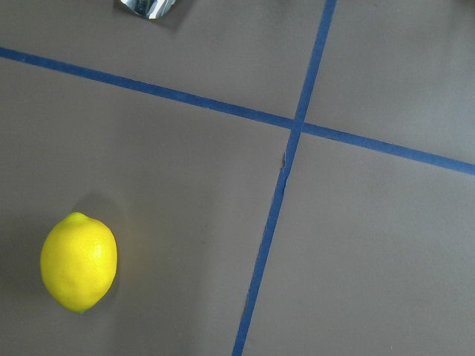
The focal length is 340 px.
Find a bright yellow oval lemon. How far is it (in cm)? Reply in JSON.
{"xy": [78, 262], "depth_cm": 29.8}
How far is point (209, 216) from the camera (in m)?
0.349
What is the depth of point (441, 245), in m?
0.344
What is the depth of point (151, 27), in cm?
34.4
